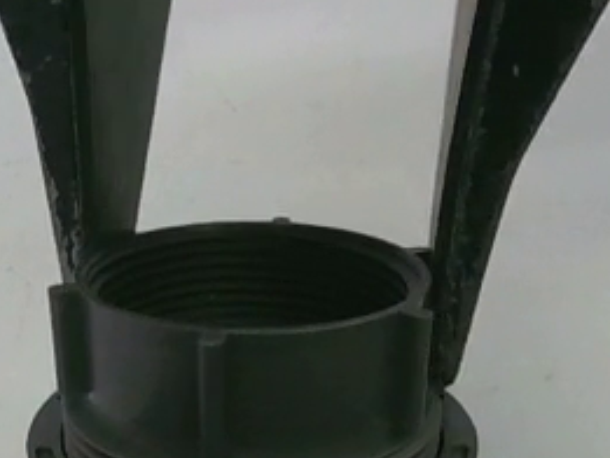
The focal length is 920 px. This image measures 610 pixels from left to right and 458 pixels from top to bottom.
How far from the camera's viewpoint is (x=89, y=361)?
0.12m

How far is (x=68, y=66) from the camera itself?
13.1cm

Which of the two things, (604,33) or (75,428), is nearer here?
(75,428)

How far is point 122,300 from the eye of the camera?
0.14 metres

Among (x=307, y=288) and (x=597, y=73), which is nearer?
(x=307, y=288)

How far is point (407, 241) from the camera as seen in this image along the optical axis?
421 mm

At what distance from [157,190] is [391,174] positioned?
0.415 feet

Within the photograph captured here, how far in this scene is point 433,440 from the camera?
0.13 meters

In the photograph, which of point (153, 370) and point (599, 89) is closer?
point (153, 370)

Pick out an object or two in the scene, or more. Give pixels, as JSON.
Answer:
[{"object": "knurled ring nut", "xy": [246, 370]}]

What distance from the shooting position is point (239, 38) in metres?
0.55

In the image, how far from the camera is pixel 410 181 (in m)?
0.44

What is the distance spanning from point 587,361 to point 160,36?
245 mm

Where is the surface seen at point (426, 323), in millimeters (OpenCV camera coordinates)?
(16, 13, 124)

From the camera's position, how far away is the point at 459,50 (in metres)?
0.13

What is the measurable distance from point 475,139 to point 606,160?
31.1cm

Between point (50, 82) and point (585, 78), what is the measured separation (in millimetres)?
364

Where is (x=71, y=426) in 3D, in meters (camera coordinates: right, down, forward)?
(-0.032, 0.027, 0.122)
